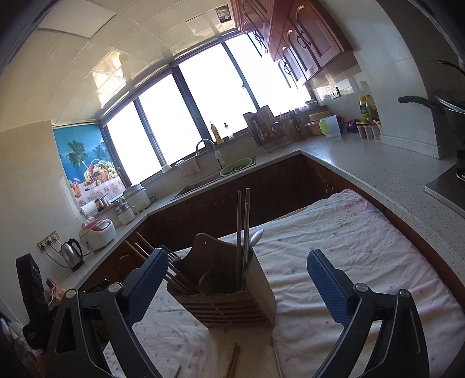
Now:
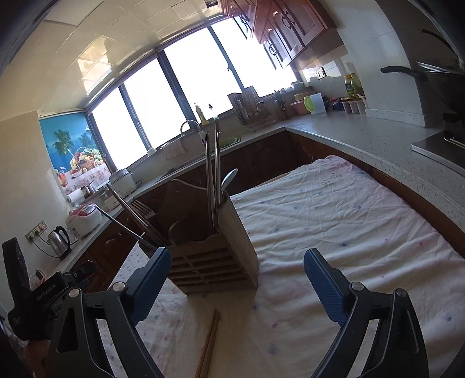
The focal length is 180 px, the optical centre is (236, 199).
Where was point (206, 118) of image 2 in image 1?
[221, 137]
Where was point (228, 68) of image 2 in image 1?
[243, 86]
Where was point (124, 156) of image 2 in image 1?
[138, 170]
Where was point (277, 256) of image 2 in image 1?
[293, 298]
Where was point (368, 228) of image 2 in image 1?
[376, 275]
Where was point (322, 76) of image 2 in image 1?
[336, 95]
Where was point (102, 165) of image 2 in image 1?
[116, 178]
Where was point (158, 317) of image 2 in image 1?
[181, 346]
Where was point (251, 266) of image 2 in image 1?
[270, 310]
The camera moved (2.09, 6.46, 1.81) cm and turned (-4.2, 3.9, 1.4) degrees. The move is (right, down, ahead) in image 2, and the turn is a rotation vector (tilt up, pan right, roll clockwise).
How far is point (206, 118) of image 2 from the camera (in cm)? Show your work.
Match in image 1: (221, 137)
Lens distortion: too large to triangulate
Depth ≈ 172.3 cm
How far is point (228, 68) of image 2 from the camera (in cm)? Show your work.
Match in image 1: (243, 86)
Lens distortion: too large to triangulate
Depth ≈ 159.0 cm
